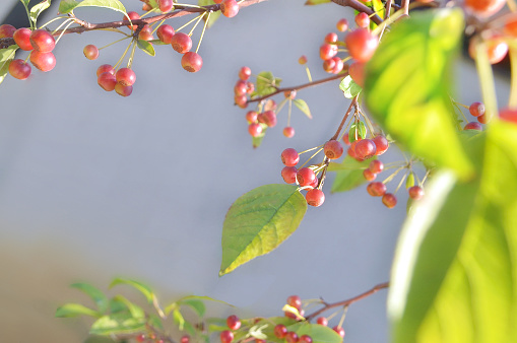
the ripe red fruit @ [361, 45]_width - 0.4 in
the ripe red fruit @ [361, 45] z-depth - 6.8 in
